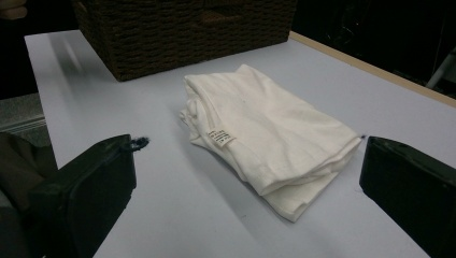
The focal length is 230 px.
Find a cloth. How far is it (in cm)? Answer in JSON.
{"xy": [269, 129], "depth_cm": 23.1}
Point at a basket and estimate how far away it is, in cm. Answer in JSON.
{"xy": [183, 32], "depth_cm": 36.5}
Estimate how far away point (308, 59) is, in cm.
45.9
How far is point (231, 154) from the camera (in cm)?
20.8
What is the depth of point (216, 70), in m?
0.402
